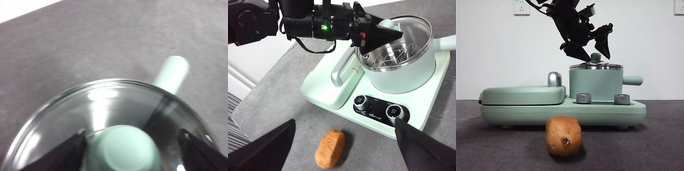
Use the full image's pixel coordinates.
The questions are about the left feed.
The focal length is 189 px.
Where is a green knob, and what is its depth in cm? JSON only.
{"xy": [123, 155], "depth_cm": 10.1}
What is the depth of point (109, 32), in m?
0.430
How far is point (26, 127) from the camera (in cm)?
14.4
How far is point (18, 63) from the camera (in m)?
0.353
